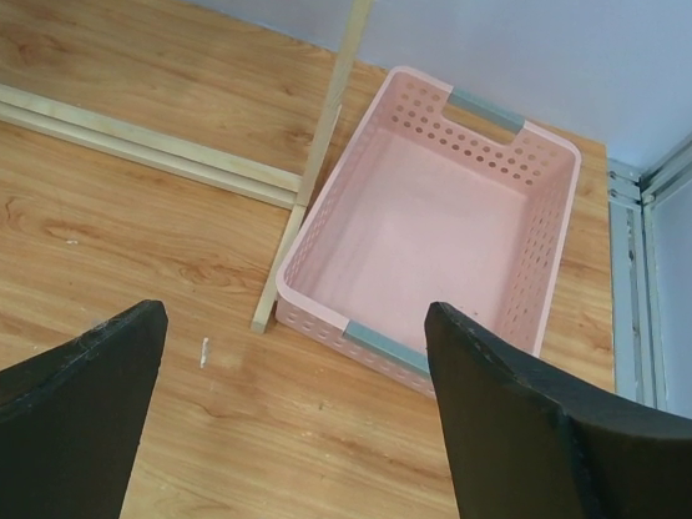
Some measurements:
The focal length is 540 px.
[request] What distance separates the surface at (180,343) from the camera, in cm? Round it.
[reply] ~44 centimetres
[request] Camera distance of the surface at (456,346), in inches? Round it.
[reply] ~5 inches
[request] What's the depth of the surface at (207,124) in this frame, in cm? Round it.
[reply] ~56 centimetres
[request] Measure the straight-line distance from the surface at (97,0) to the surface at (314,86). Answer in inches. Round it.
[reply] ~11 inches
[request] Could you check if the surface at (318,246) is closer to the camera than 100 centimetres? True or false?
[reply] true
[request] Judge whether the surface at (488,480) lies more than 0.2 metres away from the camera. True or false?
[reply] false
